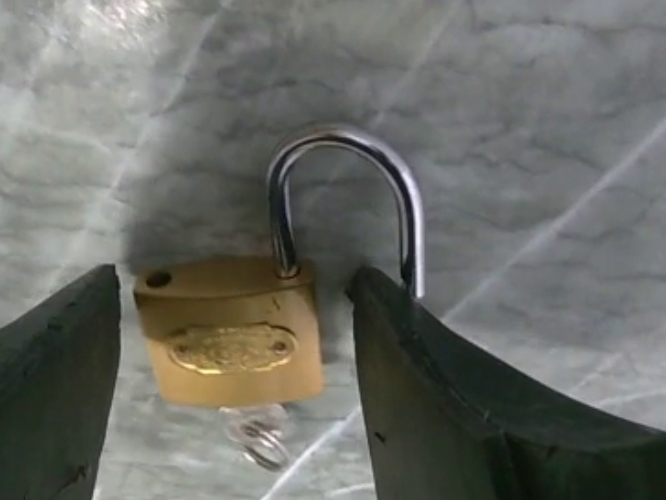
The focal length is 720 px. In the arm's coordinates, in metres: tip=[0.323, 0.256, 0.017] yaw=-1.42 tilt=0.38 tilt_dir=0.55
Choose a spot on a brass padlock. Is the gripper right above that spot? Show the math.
Brass padlock: at (229, 323)
Where the gripper would land: (234, 281)
Offset right in the picture ≈ 0.000 m
Offset up in the picture ≈ -0.005 m
Picture right, in the arm's axes = (cos(yaw), sin(yaw)) = (cos(-1.42), sin(-1.42)) = (0.150, -0.989)
Picture up, in the arm's axes = (-sin(yaw), cos(yaw)) = (0.989, 0.150)
Move = offset right × picture right + offset up × picture up = 0.000 × (0.150, -0.989) + (-0.005) × (0.989, 0.150) = (-0.005, -0.001) m
Target = tip + move = (0.323, 0.256) + (-0.005, -0.001) = (0.318, 0.255) m
Distance to move = √((-0.005)² + (-0.001)²) = 0.005 m
Lined up (within 0.02 m)? 0.005 < 0.02, so yes
